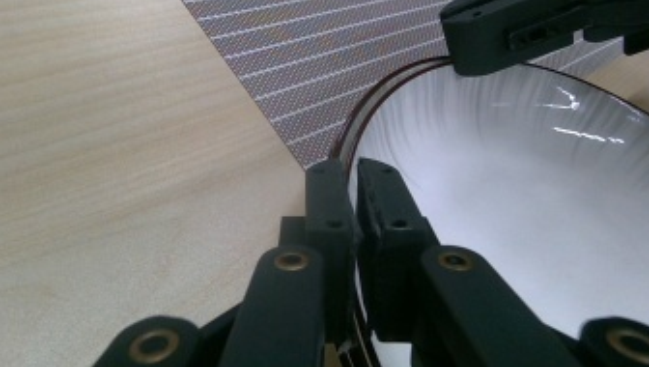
Give me the range from the camera to the bowl at <537, 197>.
A: 0.111 m B: 0.196 m

B: 0.196 m

depth check: pixel <447, 234> beyond pixel <124, 279>?
A: Yes B: No

A: Yes

Camera-to-pixel <416, 188> range?
A: 0.510 m B: 0.357 m C: 0.176 m D: 0.250 m

C: 0.176 m

Could you estimate how far pixel <279, 87> is from the camera?
A: 1.531 m B: 0.761 m C: 0.188 m D: 0.378 m

C: 0.188 m

